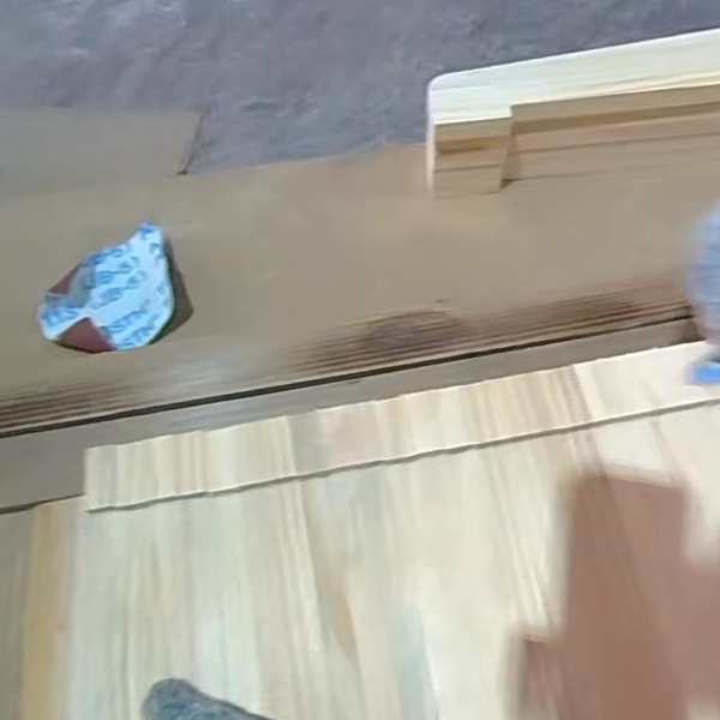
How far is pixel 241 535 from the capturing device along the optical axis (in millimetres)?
341

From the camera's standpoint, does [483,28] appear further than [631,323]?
Yes

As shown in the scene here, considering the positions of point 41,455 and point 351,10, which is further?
point 351,10

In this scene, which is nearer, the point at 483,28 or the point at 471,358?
the point at 471,358

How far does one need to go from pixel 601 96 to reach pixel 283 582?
0.377 meters

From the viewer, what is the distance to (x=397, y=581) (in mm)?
329

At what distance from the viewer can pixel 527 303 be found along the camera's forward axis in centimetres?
46.2

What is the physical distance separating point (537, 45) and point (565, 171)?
156.5 cm

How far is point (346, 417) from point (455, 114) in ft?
0.781

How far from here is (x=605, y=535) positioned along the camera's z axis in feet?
1.082

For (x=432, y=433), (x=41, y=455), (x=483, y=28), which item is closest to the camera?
(x=432, y=433)

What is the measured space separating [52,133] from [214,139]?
643 mm

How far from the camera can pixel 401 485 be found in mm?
346

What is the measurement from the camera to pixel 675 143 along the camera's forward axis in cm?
51.3

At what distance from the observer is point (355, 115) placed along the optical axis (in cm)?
169.9

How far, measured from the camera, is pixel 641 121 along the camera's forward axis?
0.491 metres

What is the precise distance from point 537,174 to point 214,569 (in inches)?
14.87

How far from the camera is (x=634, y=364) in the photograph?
0.356 meters

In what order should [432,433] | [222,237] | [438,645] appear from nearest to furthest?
[438,645]
[432,433]
[222,237]

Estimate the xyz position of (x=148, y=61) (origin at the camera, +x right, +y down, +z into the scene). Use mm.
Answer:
(-575, -809, 1846)

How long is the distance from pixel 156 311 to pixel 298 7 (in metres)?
1.867

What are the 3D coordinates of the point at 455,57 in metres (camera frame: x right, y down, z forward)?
(0.261, -0.828, 1.860)

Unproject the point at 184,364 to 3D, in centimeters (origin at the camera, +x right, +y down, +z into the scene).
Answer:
(-11.8, 0.3, 45.7)
